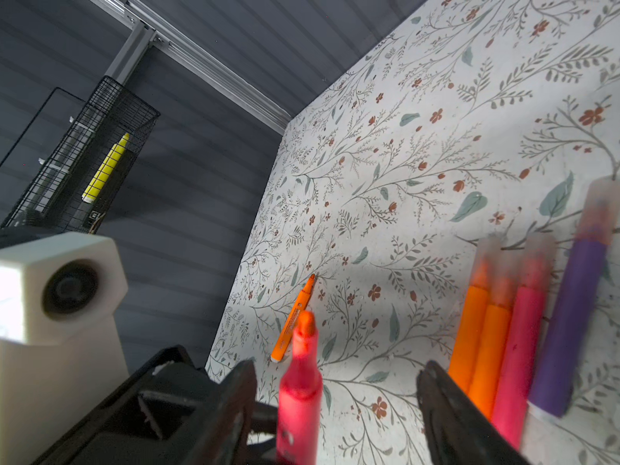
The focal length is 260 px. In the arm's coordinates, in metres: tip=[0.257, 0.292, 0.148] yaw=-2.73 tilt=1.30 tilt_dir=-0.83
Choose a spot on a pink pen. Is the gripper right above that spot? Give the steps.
Pink pen: at (510, 405)
Where the gripper would land: (335, 375)
Error right in the picture ≈ 0.014 m
Error up in the picture ≈ -0.002 m
Picture right, in the arm's axes = (cos(yaw), sin(yaw)) = (cos(-2.73), sin(-2.73)) = (-0.916, -0.400)
Picture up, in the arm's axes = (-sin(yaw), cos(yaw)) = (0.400, -0.916)
Move = error right × picture right + error up × picture up = 0.014 × (-0.916, -0.400) + (-0.002) × (0.400, -0.916) = (-0.014, -0.004) m
Target = tip + move = (0.257, 0.292) + (-0.014, -0.004) = (0.243, 0.288) m
Distance to move = √((-0.014)² + (-0.004)²) = 0.015 m
Lined up (within 0.02 m)? 0.015 < 0.02, so yes
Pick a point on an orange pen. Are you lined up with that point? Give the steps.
Orange pen: at (285, 336)
Where the gripper would land: (335, 375)
Error right in the picture ≈ -0.237 m
Error up in the picture ≈ 0.096 m
Picture right, in the arm's axes = (cos(yaw), sin(yaw)) = (cos(-2.73), sin(-2.73)) = (-0.916, -0.400)
Picture up, in the arm's axes = (-sin(yaw), cos(yaw)) = (0.400, -0.916)
Move = error right × picture right + error up × picture up = -0.237 × (-0.916, -0.400) + 0.096 × (0.400, -0.916) = (0.255, 0.007) m
Target = tip + move = (0.257, 0.292) + (0.255, 0.007) = (0.512, 0.299) m
Distance to move = √(0.255² + 0.007²) = 0.255 m
Lined up (within 0.02 m)? 0.255 ≥ 0.02, so no
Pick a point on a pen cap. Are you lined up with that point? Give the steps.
Pen cap: at (603, 202)
Where the gripper would land: (335, 375)
Error right in the picture ≈ 0.101 m
Error up in the picture ≈ 0.085 m
Picture right, in the arm's axes = (cos(yaw), sin(yaw)) = (cos(-2.73), sin(-2.73)) = (-0.916, -0.400)
Picture up, in the arm's axes = (-sin(yaw), cos(yaw)) = (0.400, -0.916)
Move = error right × picture right + error up × picture up = 0.101 × (-0.916, -0.400) + 0.085 × (0.400, -0.916) = (-0.059, -0.118) m
Target = tip + move = (0.257, 0.292) + (-0.059, -0.118) = (0.198, 0.174) m
Distance to move = √((-0.059)² + (-0.118)²) = 0.132 m
Lined up (within 0.02 m)? 0.132 ≥ 0.02, so no
